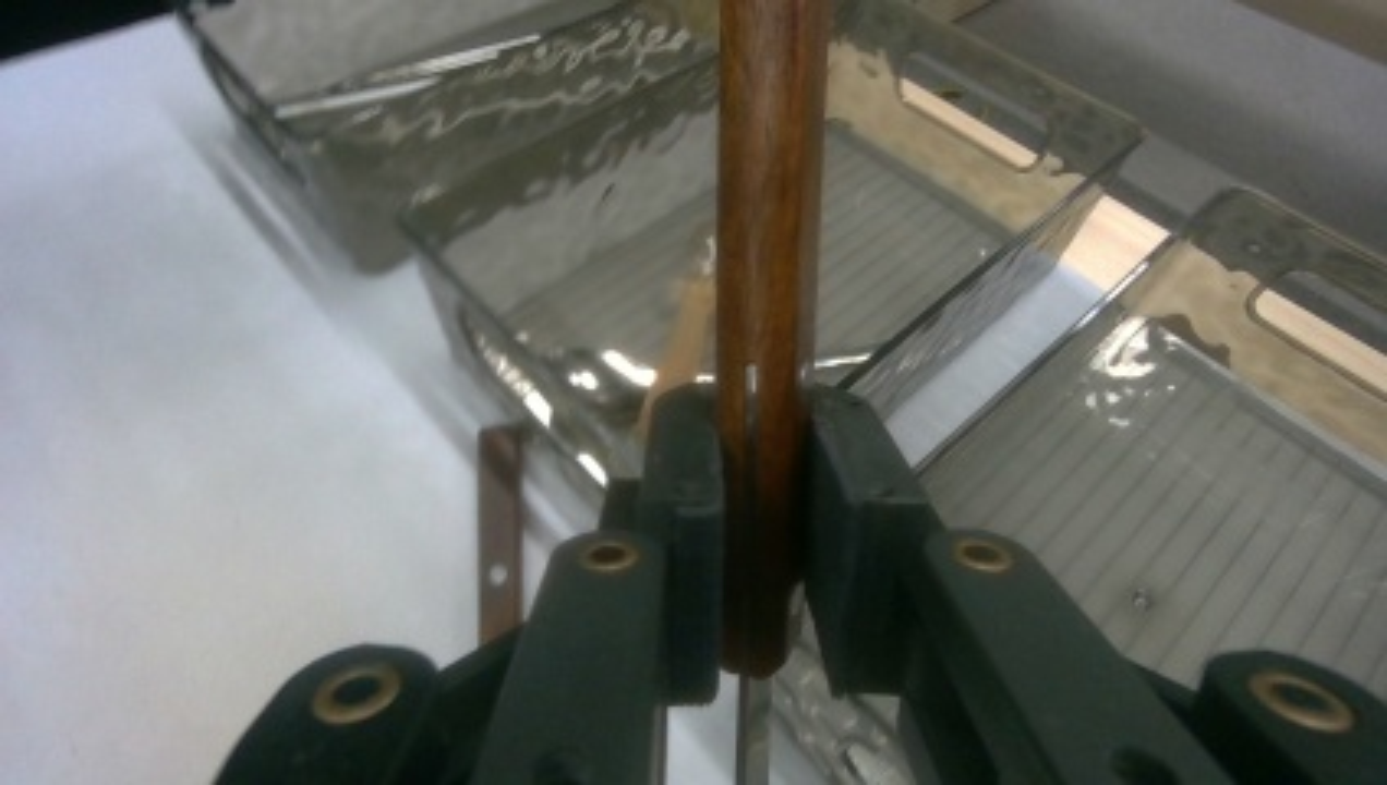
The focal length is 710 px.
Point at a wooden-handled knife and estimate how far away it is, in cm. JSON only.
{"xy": [770, 246], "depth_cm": 8.1}
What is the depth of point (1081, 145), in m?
0.313
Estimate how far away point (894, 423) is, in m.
0.295
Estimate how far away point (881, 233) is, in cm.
35.5
